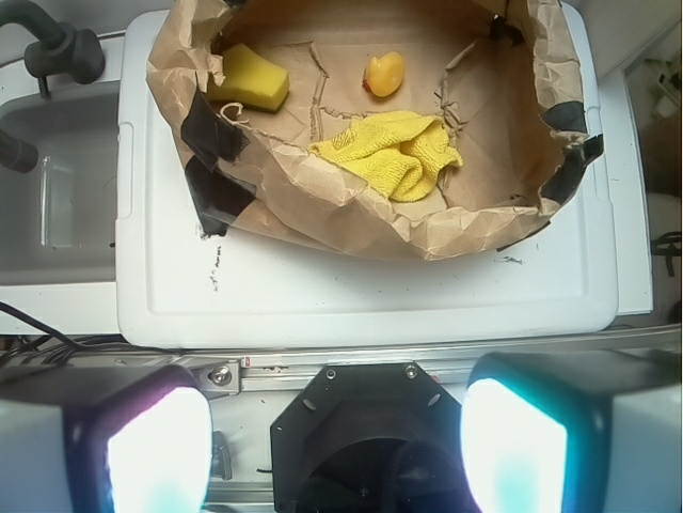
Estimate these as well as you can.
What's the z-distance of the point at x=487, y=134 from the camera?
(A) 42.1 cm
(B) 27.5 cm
B
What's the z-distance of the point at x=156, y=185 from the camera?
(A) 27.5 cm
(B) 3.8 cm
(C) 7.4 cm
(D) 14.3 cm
A
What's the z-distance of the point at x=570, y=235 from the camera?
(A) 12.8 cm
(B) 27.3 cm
B
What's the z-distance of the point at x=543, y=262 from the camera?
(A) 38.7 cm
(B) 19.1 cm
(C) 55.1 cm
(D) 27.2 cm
D
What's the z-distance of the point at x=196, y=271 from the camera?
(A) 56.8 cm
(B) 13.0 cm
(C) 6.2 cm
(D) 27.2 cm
D
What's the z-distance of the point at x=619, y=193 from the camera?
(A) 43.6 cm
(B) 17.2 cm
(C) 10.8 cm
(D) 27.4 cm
D
